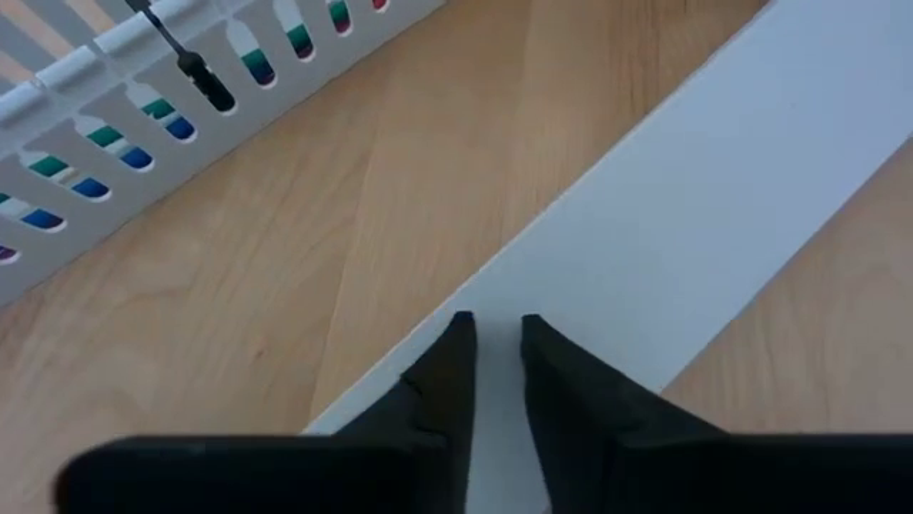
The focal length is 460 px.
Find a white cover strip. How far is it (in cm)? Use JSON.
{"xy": [658, 244], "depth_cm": 11.6}
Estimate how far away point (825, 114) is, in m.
0.123
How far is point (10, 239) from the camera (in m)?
0.129
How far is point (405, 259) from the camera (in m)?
0.121
